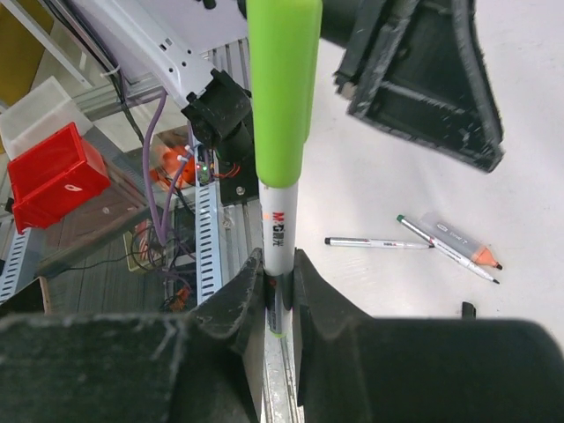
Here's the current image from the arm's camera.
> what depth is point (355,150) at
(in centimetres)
52
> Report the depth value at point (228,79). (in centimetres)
46
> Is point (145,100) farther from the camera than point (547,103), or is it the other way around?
point (145,100)
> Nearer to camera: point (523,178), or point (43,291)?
point (523,178)
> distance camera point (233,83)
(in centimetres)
46
